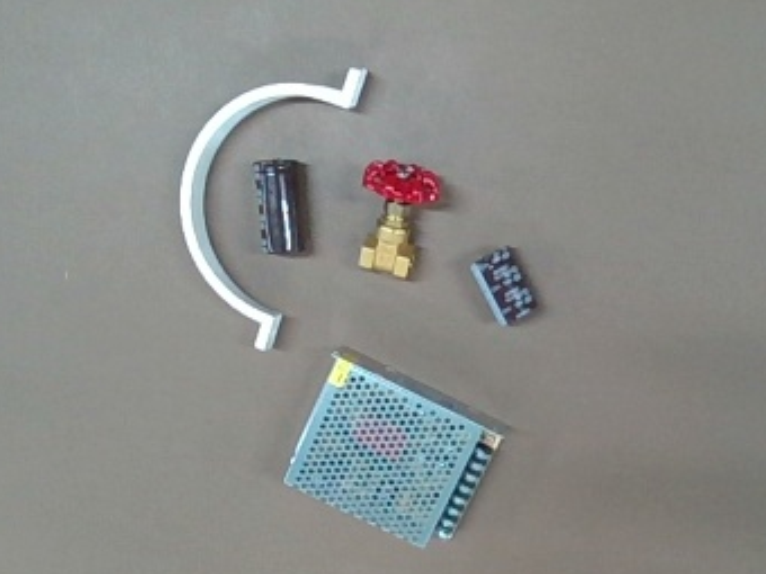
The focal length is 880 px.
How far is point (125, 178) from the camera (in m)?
0.610
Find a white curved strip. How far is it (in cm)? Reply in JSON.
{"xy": [289, 91], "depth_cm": 57.0}
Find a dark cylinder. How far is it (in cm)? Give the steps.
Position in the image: (280, 176)
Edges: (276, 161), (284, 255)
Size in pixels = √((284 - 276)² + (255 - 161)²) = 94 px
True size ≈ 6.2 cm
Depth = focal length × true size / size in pixels = 880 × 6.2 / 94 = 58.0 cm
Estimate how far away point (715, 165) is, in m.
0.578
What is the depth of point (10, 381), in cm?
64.8
